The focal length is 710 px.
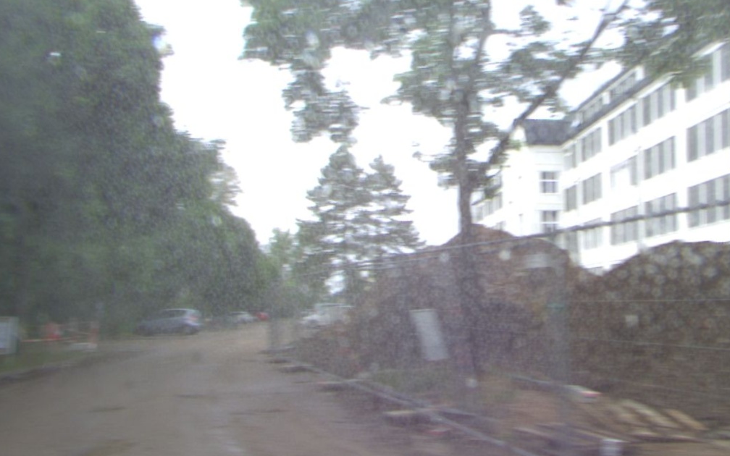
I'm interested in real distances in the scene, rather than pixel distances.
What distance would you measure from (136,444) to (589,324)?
311 inches

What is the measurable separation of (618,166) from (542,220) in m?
13.8

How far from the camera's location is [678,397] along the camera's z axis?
891 centimetres

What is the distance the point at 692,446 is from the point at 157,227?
2011 cm

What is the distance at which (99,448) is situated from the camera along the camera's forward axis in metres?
7.60

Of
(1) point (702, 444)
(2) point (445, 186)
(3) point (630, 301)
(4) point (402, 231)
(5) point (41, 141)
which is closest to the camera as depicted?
(1) point (702, 444)

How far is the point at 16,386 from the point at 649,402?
11194 mm

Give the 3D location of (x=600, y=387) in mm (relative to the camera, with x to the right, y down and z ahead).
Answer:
(3499, 2267, 10111)

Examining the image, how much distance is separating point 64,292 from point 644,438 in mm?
32352

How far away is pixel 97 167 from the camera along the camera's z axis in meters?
18.2

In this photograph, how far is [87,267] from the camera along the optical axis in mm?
36136

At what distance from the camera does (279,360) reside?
57.6 ft

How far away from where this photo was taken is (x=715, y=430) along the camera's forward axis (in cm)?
808

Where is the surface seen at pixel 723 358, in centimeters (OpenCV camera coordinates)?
(499, 173, 930)

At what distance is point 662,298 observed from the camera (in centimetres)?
1137

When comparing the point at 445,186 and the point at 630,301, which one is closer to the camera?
the point at 630,301

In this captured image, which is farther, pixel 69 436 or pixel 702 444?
pixel 69 436

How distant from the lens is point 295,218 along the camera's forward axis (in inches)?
2960

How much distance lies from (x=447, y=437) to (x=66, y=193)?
48.2ft

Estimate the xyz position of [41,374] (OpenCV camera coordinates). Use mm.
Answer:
(-6949, 3094, 16095)

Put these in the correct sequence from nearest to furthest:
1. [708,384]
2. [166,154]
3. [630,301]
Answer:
[708,384], [630,301], [166,154]

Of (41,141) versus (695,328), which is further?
(41,141)

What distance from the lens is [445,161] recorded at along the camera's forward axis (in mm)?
15050
